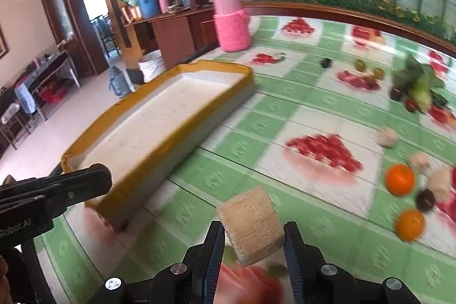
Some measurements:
**Question:** Would the beige block at <249, 219> need a longer hook than the dark fruit at <425, 200> to pull it in to the camera? Return JSON.
**Answer:** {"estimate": "no"}

**Question:** If they were matching objects, which would take up fewer pixels in this wrist-camera shot, the dark fruit at <425, 200> or the beige block at <249, 219>? Return JSON.
**Answer:** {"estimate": "the dark fruit"}

**Question:** Knock the beige block at <249, 219> into the dark fruit at <425, 200>: which way does the dark fruit at <425, 200> go on camera, right or left? Return JSON.
**Answer:** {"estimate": "right"}

